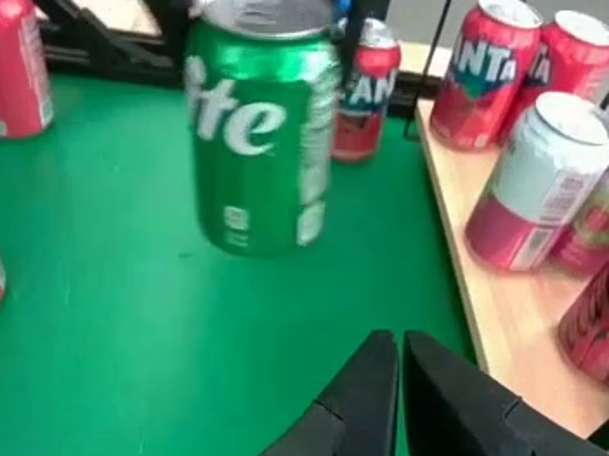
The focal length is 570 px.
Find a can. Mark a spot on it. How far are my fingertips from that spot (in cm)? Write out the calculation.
Where the fingertips would meet: at (409, 357), depth ≈ 10.9 cm
Can: at (259, 120), depth ≈ 22.9 cm
Ahead = object depth - fingertip depth = 22.9 - 10.9 = 12.0 cm
Right of the fingertips ≈ -4.9 cm
Down from the fingertips ≈ -7.6 cm
Total distance = √(ahead² + right² + down²) = √(12.0² + (-4.9)² + (-7.6)²) = 15.0 cm
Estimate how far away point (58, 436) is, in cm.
31.9
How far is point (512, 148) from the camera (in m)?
0.363
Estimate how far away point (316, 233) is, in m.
0.309
